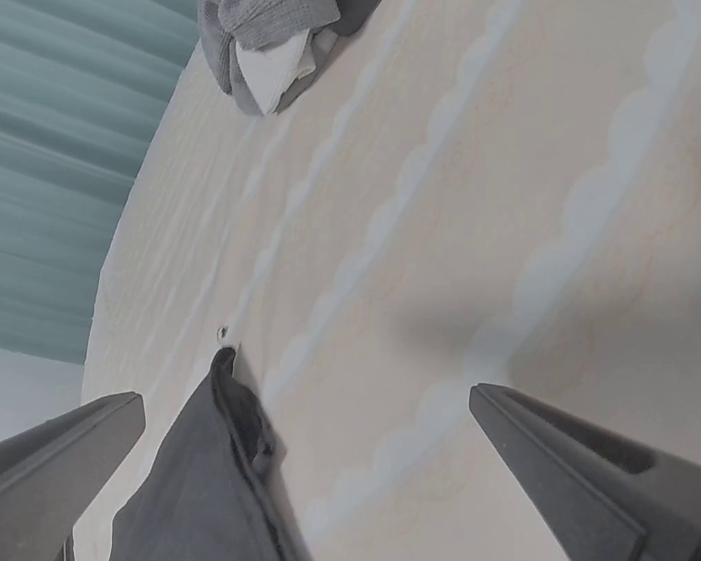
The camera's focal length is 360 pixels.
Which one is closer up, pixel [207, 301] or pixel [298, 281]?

pixel [298, 281]

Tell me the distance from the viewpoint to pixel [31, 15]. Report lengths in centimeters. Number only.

75.8

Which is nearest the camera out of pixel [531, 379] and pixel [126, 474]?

pixel [531, 379]

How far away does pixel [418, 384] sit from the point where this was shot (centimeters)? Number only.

13.7

